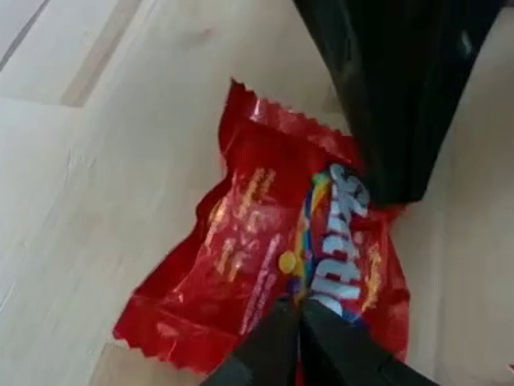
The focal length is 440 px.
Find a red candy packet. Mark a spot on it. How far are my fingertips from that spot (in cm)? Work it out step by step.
Where the fingertips would meet: pixel (298, 318), depth ≈ 11.0 cm
Red candy packet: pixel (288, 238), depth ≈ 11.5 cm
Ahead = object depth − fingertip depth = 11.5 − 11.0 = 0.5 cm
Right of the fingertips ≈ -0.2 cm
Down from the fingertips ≈ -2.0 cm
Distance = √(ahead² + right² + down²) = √(0.5² + (-0.2)² + (-2.0)²) = 2.1 cm
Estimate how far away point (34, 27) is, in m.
0.187
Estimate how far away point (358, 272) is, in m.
0.113
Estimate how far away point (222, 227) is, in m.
0.117
